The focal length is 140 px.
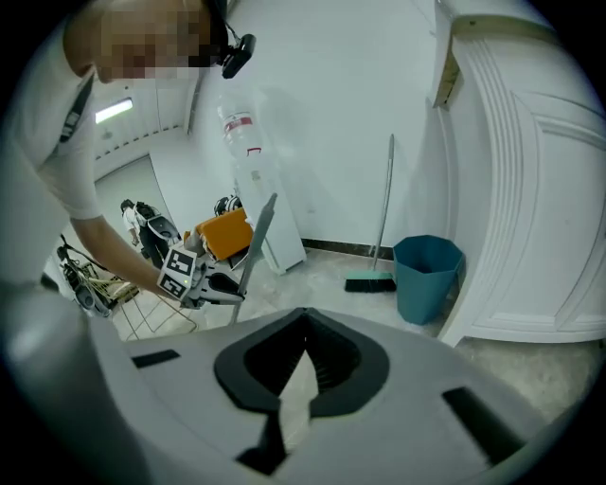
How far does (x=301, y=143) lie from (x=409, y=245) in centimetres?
88.1

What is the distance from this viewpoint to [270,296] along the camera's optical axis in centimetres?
87.7

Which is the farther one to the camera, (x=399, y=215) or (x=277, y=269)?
(x=277, y=269)

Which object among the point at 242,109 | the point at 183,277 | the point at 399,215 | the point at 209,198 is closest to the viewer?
the point at 183,277

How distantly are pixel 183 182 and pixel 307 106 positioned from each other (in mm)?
3806

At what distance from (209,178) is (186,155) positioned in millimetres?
1297

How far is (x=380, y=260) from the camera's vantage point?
2.836 ft

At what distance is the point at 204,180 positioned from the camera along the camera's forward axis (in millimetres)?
2873

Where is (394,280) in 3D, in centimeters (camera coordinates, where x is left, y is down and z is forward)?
(-44.6, 21.3, 62.4)

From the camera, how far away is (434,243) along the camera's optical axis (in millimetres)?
438

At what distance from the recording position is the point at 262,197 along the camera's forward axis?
0.933 metres

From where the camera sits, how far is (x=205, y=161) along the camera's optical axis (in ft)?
8.199

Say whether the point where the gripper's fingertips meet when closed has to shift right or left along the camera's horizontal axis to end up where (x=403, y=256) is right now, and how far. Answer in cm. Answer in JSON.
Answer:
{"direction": "right", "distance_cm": 40.5}

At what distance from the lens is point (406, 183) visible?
57.5 cm

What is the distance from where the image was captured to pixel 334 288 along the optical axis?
0.786 m

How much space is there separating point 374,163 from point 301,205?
0.654m

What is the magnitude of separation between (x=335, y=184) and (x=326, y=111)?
0.437m

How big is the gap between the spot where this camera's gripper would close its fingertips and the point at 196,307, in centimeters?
32.5

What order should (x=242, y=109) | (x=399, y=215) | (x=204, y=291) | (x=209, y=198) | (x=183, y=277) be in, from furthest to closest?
(x=209, y=198), (x=242, y=109), (x=399, y=215), (x=204, y=291), (x=183, y=277)

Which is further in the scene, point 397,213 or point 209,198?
point 209,198

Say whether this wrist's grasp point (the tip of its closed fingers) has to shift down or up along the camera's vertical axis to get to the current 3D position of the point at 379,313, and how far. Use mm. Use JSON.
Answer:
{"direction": "down", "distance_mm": 281}

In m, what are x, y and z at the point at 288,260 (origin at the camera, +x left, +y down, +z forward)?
(0.121, 0.171, 1.092)

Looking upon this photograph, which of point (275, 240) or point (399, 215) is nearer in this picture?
point (399, 215)

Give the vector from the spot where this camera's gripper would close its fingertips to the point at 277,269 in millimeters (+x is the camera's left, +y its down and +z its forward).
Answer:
(192, 188, 960)

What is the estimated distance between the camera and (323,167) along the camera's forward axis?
2.808 ft

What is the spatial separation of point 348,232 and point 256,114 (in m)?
1.269

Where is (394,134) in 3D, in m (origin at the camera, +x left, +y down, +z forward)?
(-0.410, -0.472, 0.502)
